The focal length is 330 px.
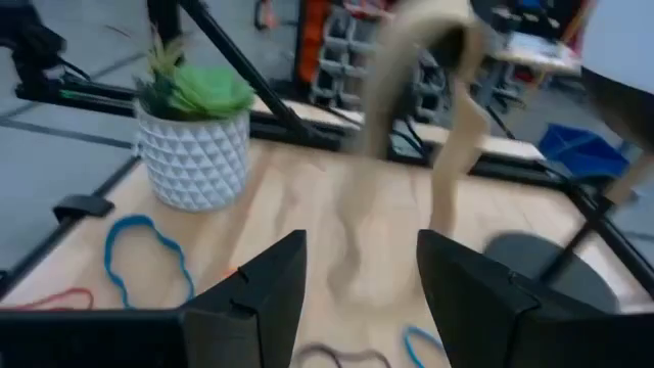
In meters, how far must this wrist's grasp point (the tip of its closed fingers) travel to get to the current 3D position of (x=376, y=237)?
0.336

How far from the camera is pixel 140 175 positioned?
0.465 metres

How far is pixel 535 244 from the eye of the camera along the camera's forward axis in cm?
43.0

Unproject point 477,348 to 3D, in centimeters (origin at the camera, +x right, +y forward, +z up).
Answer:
(3.2, 7.1, -3.5)

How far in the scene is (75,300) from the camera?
0.308m

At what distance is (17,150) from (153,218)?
1987 millimetres

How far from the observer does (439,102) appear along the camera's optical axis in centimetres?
225.1

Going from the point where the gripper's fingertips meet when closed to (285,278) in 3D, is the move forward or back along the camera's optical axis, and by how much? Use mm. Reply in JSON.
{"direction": "back", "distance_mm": 33}

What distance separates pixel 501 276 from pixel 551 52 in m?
2.657

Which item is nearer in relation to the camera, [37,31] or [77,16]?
[37,31]

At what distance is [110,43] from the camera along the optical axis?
3022mm

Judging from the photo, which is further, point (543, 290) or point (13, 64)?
point (13, 64)

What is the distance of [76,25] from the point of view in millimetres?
3252

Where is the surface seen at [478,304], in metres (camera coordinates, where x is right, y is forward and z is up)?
(0.032, 0.070, -0.025)

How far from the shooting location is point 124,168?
0.472 m

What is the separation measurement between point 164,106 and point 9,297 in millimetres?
227

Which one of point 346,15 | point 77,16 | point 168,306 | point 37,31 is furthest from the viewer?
point 77,16

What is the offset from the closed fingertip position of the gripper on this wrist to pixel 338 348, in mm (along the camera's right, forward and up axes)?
(-1, 201, -134)

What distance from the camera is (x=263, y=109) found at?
2.114 ft

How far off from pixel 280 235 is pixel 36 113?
2.475 m

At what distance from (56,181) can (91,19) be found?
273.8 cm

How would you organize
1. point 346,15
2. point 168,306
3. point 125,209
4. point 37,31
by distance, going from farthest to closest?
point 346,15 > point 37,31 > point 125,209 > point 168,306

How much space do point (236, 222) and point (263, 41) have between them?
3.472 m

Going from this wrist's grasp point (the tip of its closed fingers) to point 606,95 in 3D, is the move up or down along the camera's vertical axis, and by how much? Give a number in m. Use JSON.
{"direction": "up", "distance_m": 0.090}

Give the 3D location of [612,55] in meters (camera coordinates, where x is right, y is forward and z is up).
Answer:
(0.213, 0.245, 0.098)

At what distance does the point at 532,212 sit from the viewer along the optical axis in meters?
0.538

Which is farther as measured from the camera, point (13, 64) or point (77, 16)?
point (77, 16)
